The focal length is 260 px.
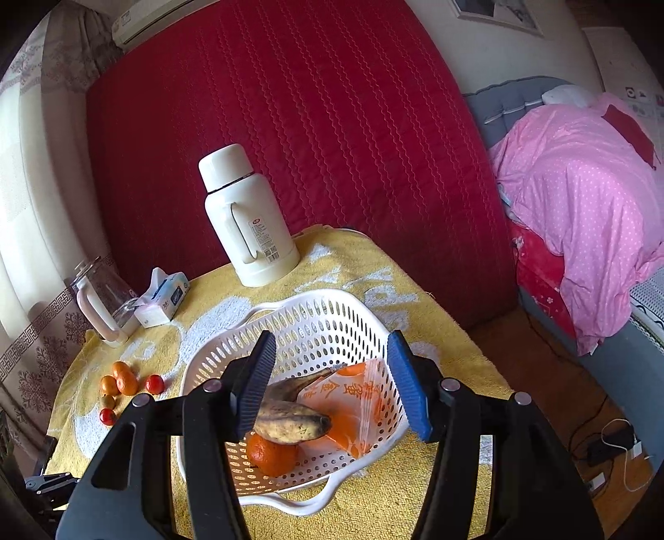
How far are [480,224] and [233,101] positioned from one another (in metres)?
1.12

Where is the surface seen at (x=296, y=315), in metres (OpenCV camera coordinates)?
(-0.031, 0.040, 0.240)

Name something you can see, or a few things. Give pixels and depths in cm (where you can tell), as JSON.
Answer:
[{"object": "orange-printed bag", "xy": [353, 409], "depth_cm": 14.5}, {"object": "basket", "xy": [291, 324], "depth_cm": 23.9}, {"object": "pink-covered bed", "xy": [581, 187]}]

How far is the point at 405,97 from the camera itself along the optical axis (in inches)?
31.99

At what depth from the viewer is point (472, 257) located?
0.95 m

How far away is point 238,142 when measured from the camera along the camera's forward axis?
84.9 centimetres

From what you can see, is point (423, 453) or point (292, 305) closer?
point (423, 453)

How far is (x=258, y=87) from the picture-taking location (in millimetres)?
793

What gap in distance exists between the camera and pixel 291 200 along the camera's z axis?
0.91 m

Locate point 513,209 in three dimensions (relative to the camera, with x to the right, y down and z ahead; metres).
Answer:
(0.831, -0.282, 0.906)

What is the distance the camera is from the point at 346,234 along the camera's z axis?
520 millimetres

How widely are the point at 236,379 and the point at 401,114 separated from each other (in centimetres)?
104.3

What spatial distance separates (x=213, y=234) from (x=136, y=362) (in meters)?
0.68

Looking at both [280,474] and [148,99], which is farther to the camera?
[148,99]

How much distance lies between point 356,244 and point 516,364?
868mm

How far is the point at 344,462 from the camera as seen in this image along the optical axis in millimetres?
153

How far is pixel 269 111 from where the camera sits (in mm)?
826

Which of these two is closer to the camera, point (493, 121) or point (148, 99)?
point (148, 99)
